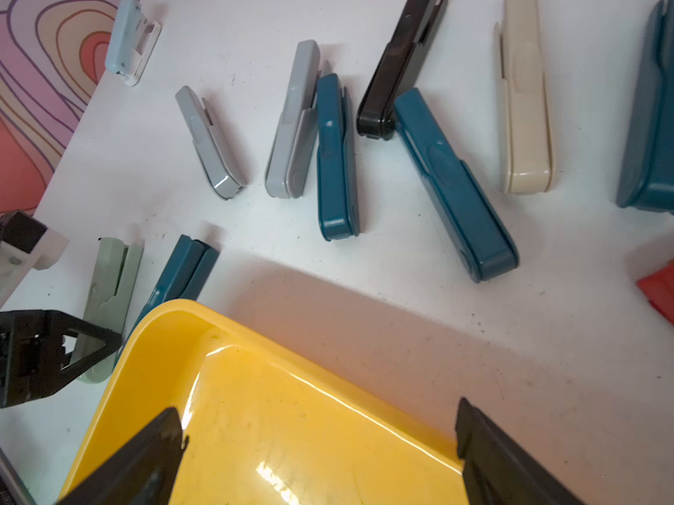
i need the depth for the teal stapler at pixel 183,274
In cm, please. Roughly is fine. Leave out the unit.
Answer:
28
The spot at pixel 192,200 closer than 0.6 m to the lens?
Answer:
Yes
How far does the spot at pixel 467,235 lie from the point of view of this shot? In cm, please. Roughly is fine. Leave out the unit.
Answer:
19
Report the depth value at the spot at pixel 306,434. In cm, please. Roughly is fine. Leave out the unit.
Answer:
22
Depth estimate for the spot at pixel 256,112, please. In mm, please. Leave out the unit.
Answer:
337
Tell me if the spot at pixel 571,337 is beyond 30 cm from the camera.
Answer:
No
